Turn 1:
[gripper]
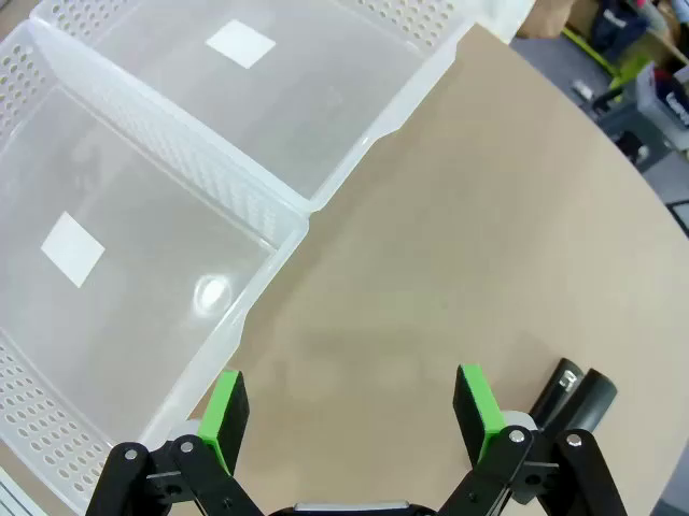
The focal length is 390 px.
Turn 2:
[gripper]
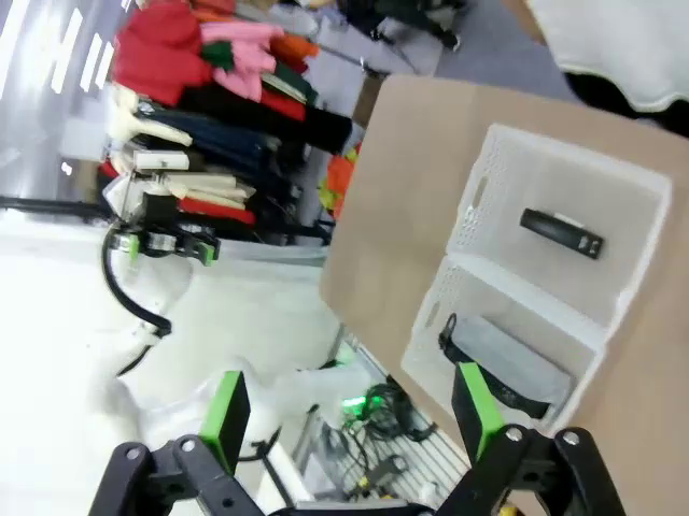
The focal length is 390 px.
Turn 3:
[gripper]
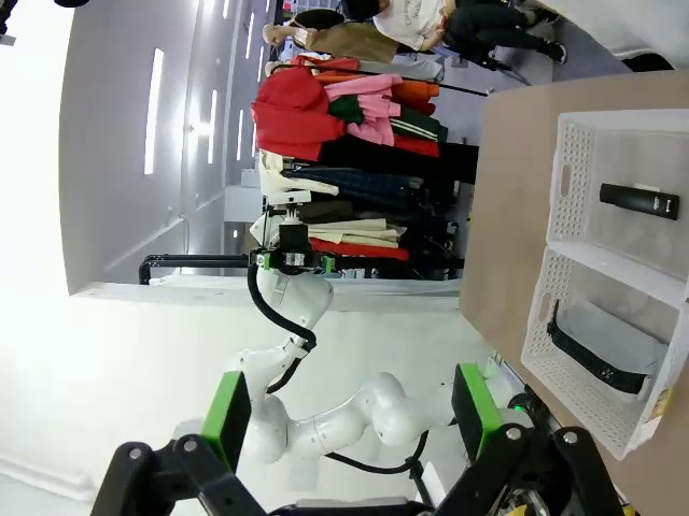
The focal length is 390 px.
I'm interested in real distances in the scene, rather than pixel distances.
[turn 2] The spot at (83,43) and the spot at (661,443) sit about 5841 mm from each other.
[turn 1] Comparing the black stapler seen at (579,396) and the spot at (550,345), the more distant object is the spot at (550,345).
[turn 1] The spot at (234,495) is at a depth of 76 mm.
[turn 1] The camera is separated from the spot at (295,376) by 250 mm.
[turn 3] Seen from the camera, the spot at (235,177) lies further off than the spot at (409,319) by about 4456 mm.
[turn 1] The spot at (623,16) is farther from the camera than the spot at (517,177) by 898 mm.
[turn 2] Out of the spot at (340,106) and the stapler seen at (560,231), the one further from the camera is the spot at (340,106).
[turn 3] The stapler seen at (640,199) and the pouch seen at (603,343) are 226 mm apart.
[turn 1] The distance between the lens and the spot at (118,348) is 231 mm.
